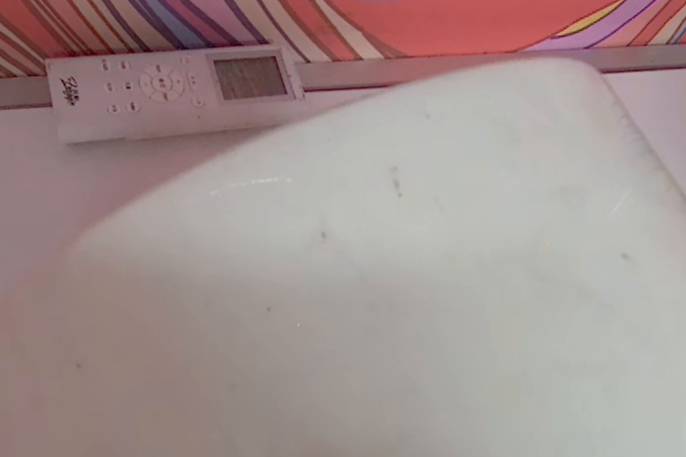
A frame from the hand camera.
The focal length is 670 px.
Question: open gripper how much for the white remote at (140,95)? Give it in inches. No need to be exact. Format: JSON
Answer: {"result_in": 2}

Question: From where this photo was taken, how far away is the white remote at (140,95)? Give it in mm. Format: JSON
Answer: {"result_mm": 394}

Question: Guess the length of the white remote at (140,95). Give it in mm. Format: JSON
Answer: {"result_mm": 150}

